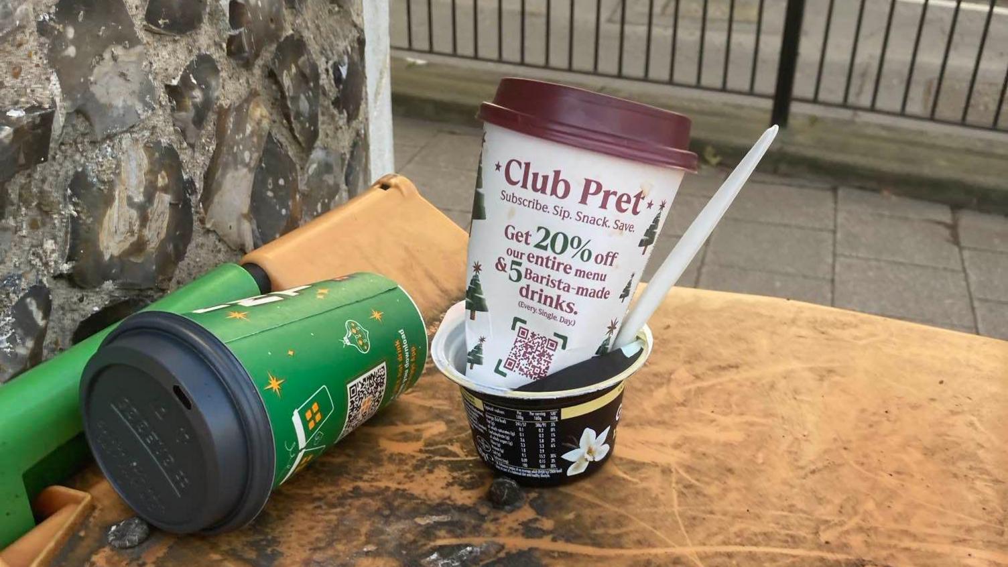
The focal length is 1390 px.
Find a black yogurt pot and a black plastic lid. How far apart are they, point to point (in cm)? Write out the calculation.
Black yogurt pot: at (539, 415), depth ≈ 57.6 cm
Black plastic lid: at (177, 426), depth ≈ 54.2 cm
Offset across the image ≈ 14.2 cm
Depth offset = 57.6 - 54.2 = 3.4 cm
Total distance = √(offset across the image² + depth offset²) = √(14.2² + 3.4²) = 14.6 cm
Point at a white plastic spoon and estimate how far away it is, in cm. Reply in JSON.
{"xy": [691, 242], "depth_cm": 57.3}
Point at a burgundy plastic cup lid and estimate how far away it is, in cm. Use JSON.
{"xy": [592, 121], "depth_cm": 52.7}
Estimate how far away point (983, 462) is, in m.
0.614
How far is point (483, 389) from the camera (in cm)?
56.8
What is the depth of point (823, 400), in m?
0.657
